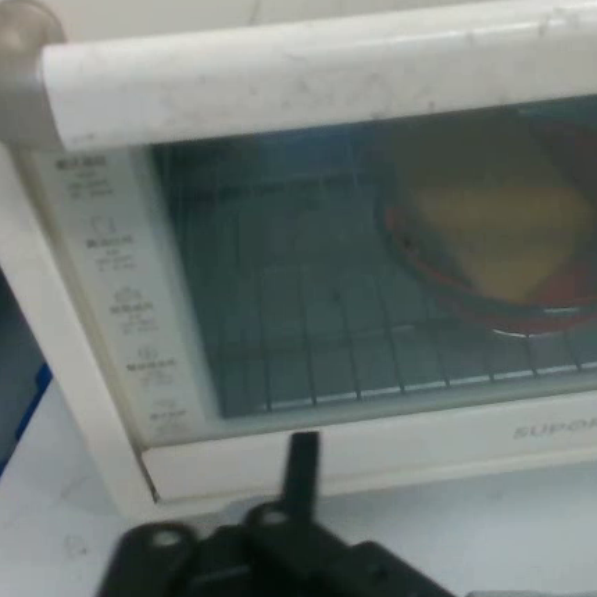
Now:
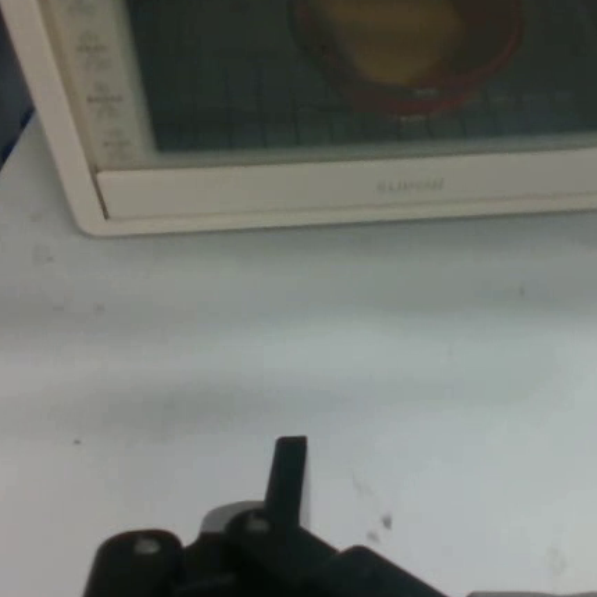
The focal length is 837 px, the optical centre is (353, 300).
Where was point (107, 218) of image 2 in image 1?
[157, 500]
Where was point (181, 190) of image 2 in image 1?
[254, 462]
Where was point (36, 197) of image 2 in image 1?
[68, 465]
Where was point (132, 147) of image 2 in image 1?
[189, 417]
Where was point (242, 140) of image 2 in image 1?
[333, 393]
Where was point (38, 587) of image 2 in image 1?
out of view
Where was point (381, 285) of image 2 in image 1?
[527, 563]
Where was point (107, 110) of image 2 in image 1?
[155, 377]
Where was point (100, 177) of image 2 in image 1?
[147, 455]
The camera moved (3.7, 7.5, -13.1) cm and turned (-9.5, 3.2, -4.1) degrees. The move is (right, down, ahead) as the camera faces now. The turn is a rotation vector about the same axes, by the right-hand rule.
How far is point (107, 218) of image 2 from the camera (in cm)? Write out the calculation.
Same point in image 1: (157, 500)
Lens distortion: small
With the camera's turn undone = (157, 500) rotated by (9.5, -3.2, 4.1) degrees = (103, 344)
Shift in y = 344 - 218 = 126 px
Pixels from centre = 344 - 300 = 44 px
Depth = (focal length * move down - pixels from centre * move ahead) / shift = (837 * 7.5 - 44 * (-13.1)) / 126 = (6277.5 - (-576.4)) / 126 = 6853.9 / 126 = 54.4 cm
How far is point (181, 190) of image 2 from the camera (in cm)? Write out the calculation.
Same point in image 1: (254, 462)
Lens distortion: small
With the camera's turn undone = (254, 462) rotated by (9.5, -3.2, 4.1) degrees = (202, 313)
Shift in y = 313 - 190 = 123 px
Pixels from centre = 313 - 300 = 13 px
Depth = (focal length * move down - pixels from centre * move ahead) / shift = (837 * 7.5 - 13 * (-13.1)) / 123 = (6277.5 - (-170.3)) / 123 = 6447.8 / 123 = 52.4 cm
